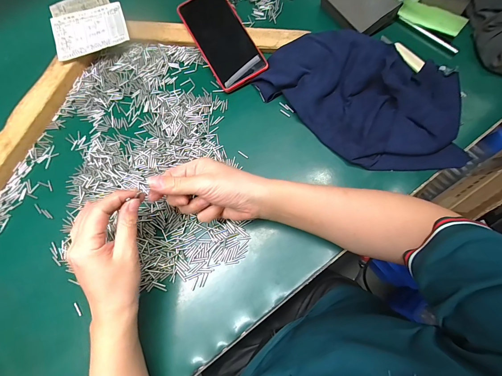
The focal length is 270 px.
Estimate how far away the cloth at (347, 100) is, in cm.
37.5
